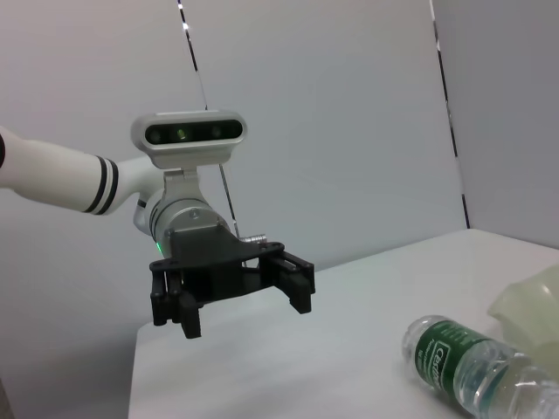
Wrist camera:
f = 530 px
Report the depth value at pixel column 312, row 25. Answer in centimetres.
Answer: about 84.6 cm
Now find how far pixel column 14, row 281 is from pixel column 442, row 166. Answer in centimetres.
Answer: about 72.4 cm
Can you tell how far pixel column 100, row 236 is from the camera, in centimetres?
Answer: about 84.3 cm
